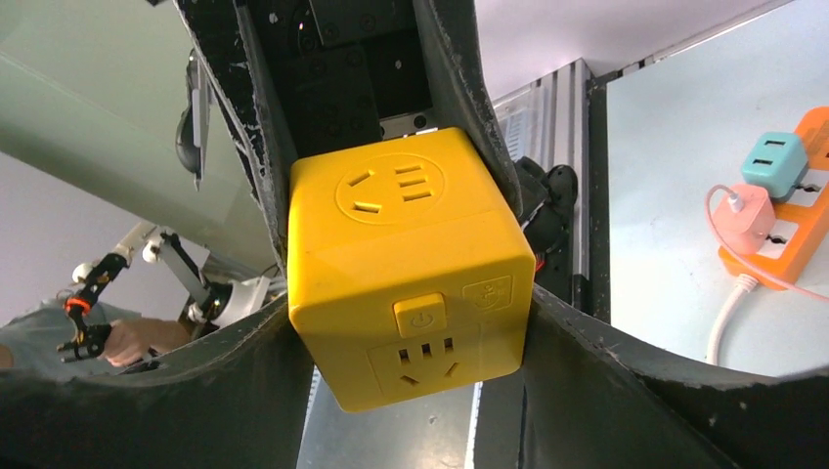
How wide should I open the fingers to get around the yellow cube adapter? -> Probably around 5.8 cm.
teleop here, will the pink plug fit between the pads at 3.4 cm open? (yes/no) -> no
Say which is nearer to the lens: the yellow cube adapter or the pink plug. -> The yellow cube adapter is closest.
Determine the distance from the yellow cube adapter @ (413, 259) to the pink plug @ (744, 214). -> Best guess: 33.6 cm.
